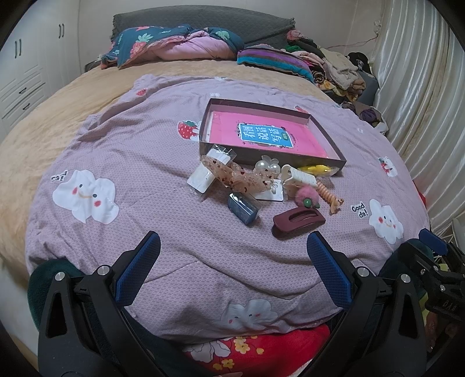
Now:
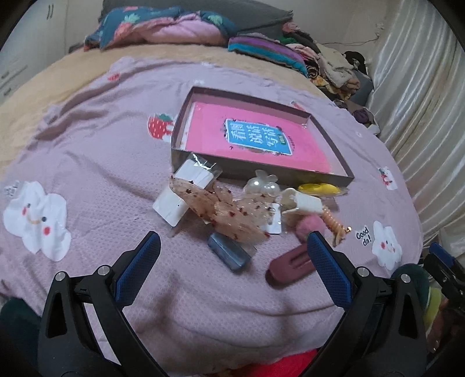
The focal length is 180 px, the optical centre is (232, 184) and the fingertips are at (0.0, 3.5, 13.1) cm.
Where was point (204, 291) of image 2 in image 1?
[225, 236]
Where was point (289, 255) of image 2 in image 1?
[288, 213]
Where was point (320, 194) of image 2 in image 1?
[315, 172]
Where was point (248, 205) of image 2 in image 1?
[255, 176]
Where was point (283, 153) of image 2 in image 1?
[286, 146]
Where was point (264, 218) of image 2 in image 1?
[268, 186]
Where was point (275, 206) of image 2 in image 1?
[277, 181]
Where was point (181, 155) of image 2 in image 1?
[206, 147]
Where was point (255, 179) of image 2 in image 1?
[261, 161]
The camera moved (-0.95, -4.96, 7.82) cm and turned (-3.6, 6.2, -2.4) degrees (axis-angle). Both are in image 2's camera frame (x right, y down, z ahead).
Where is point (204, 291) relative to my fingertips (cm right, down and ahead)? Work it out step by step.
Match in image 1: (225, 236)
Lens distortion: too large to triangulate
Depth ≈ 14.8 cm
Right of the camera ≈ -2.7 cm
Down from the camera ≈ 10.2 cm
From the fingertips = (right, down, depth) − fingertips = (-2.7, 10.2, 14.8) − (0.0, 3.5, 13.1) = (-2.7, 6.7, 1.7) cm
Between the fingers? no
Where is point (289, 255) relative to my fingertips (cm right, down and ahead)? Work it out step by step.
Match in image 1: (288, 213)
Lens distortion: too large to triangulate
Depth ≈ 17.9 cm
Right of the camera ≈ 6.2 cm
Down from the camera ≈ 7.7 cm
From the fingertips = (right, down, depth) − fingertips = (6.2, 7.7, 17.9) − (0.0, 3.5, 13.1) = (6.2, 4.2, 4.8) cm
Between the fingers? no
